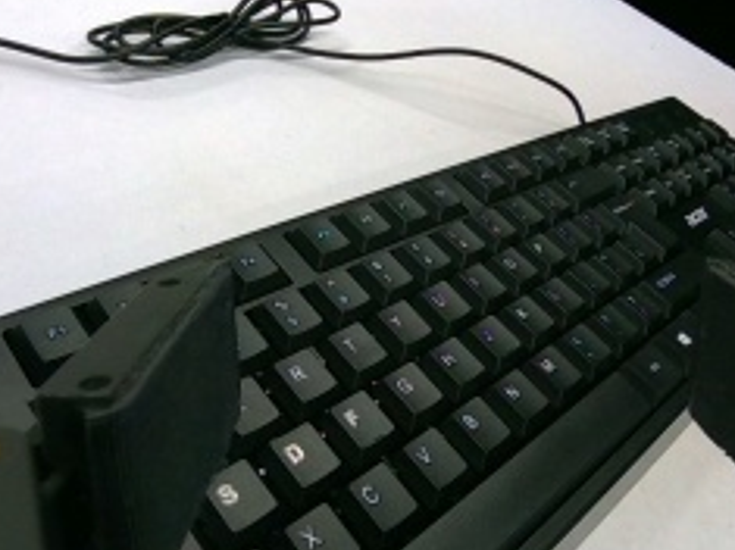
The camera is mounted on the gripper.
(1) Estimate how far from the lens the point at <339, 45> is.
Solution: Around 14.8 inches.
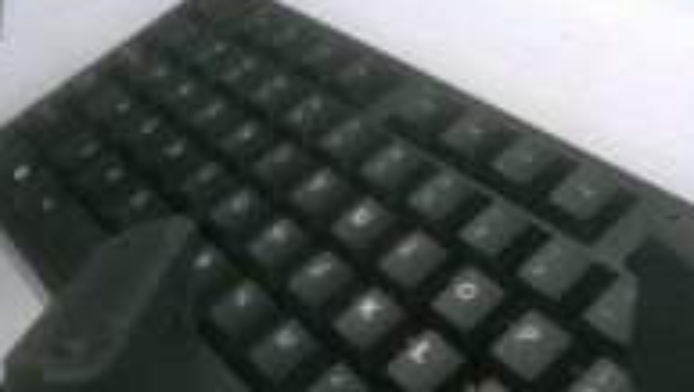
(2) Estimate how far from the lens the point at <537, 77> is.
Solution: Around 10.3 inches.
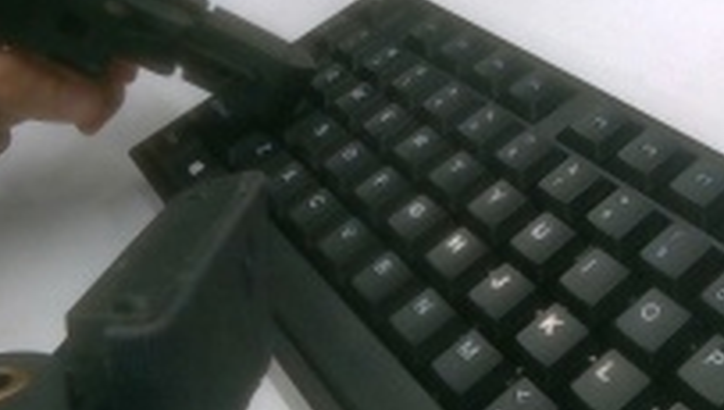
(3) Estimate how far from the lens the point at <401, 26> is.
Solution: Around 11.8 inches.
